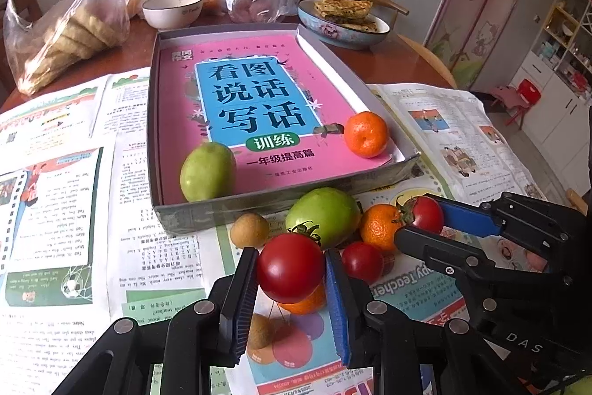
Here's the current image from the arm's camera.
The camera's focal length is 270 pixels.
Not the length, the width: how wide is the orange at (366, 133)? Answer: 4.0 centimeters.
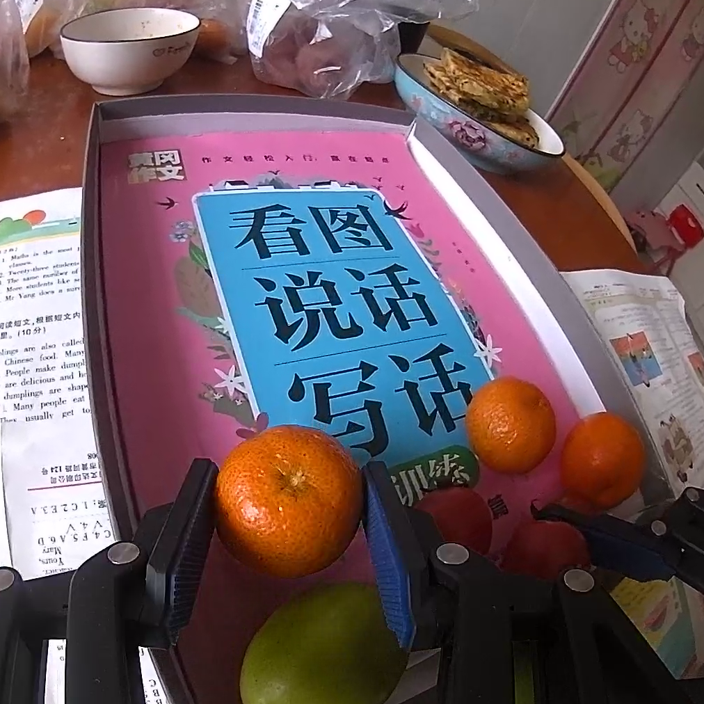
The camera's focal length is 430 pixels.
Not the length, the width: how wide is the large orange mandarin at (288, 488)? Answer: 3.7 centimeters.
